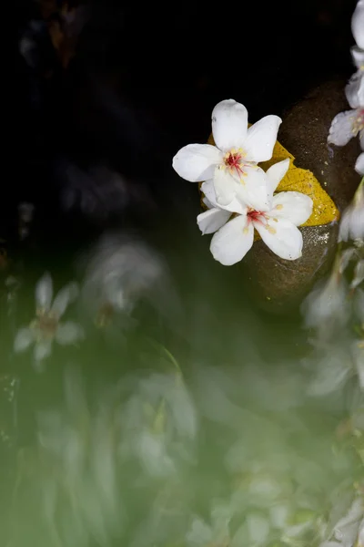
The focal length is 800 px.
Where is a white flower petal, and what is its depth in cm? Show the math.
Location: (232, 241)
Opposite edges: (218, 261), (247, 219)
Size in pixels = sqrt((247 - 218)^2 + (261 - 219)^2) = 51 px
Real size ≈ 2.3 cm
Depth = focal length * real size / size in pixels = 800 * 2.3 / 51 = 36.1 cm
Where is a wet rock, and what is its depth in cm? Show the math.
Location: (337, 183)
Opposite edges: (282, 311), (335, 81)
Size in pixels = sqrt((335 - 282)^2 + (311 - 81)^2) = 236 px
Real size ≈ 11.5 cm
Depth = focal length * real size / size in pixels = 800 * 11.5 / 236 = 39.0 cm
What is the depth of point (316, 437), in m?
0.47
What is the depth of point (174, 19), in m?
0.47
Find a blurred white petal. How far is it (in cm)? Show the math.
Location: (44, 292)
Opposite edges: (43, 309), (45, 273)
Size in pixels = sqrt((45 - 43)^2 + (309 - 273)^2) = 36 px
Real size ≈ 2.2 cm
Depth = focal length * real size / size in pixels = 800 * 2.2 / 36 = 48.9 cm
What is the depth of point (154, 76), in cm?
47.1
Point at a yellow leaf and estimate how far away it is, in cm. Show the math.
Location: (302, 186)
Opposite edges: (211, 135), (337, 219)
Size in pixels = sqrt((337 - 211)^2 + (219 - 135)^2) = 151 px
Real size ≈ 7.2 cm
Depth = focal length * real size / size in pixels = 800 * 7.2 / 151 = 38.1 cm
